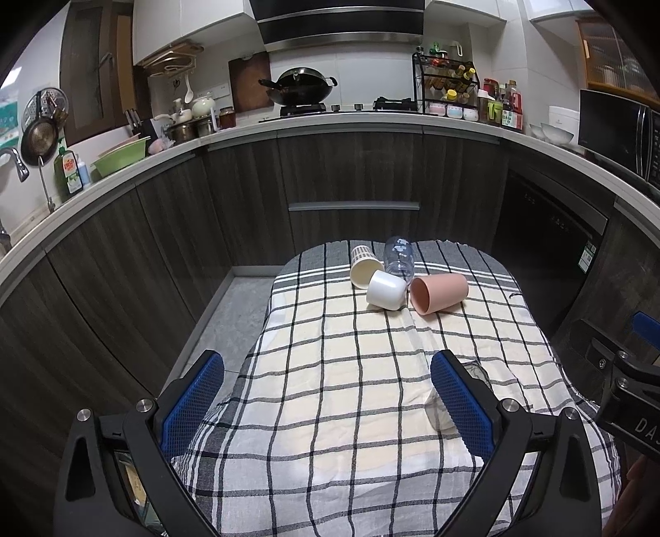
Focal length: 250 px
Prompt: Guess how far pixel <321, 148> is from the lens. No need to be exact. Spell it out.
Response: Nine hundred forty-six millimetres.

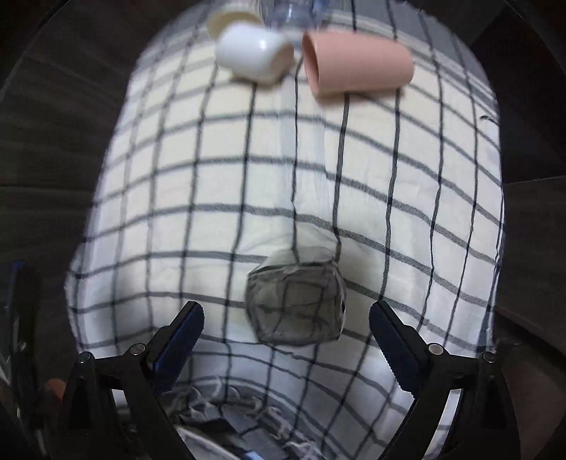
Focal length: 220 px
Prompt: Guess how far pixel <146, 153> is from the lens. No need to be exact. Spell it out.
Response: Two hundred twenty-seven millimetres.

